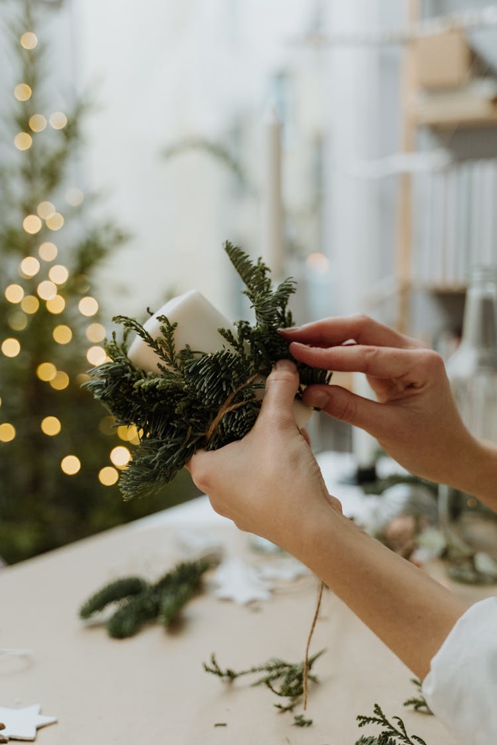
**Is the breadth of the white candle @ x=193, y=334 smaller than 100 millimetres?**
Yep.

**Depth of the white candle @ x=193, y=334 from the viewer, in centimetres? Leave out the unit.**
75.4

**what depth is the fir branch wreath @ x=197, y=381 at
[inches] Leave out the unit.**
28.6

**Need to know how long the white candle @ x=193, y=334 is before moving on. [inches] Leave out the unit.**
5.0

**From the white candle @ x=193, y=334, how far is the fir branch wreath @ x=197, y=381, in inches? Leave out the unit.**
1.7

